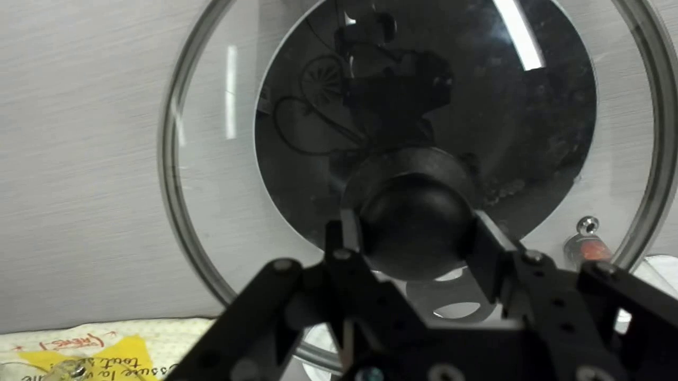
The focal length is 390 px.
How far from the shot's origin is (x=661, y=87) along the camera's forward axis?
178mm

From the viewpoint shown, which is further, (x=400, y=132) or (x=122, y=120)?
(x=122, y=120)

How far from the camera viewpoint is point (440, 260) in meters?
0.157

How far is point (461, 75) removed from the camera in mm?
186

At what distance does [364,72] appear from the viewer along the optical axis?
0.188 m

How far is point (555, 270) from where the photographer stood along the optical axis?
0.394 ft

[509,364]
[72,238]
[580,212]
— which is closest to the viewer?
[509,364]

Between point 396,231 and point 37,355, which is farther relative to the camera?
point 37,355

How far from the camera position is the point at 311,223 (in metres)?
0.217

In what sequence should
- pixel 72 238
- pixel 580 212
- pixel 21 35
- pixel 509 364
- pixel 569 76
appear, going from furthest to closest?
pixel 72 238
pixel 580 212
pixel 21 35
pixel 569 76
pixel 509 364

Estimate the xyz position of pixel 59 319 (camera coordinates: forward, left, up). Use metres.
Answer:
(0.574, 0.411, -0.190)

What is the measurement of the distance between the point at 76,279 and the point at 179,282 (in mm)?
144

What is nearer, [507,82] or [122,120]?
[507,82]

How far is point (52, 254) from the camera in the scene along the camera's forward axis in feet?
1.674

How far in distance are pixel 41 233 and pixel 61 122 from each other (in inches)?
6.78

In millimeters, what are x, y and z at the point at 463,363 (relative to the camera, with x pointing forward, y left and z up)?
(78, -25, -35)

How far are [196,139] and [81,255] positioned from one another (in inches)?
9.57

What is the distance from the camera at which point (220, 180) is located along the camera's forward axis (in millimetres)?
448

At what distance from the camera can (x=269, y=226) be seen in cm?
47.3

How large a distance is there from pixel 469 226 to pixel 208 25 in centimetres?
14.9

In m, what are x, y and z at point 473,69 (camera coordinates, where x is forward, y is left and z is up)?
(0.185, -0.064, 0.058)

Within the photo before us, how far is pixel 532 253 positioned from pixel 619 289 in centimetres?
2.5

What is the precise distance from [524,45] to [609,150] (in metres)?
0.291
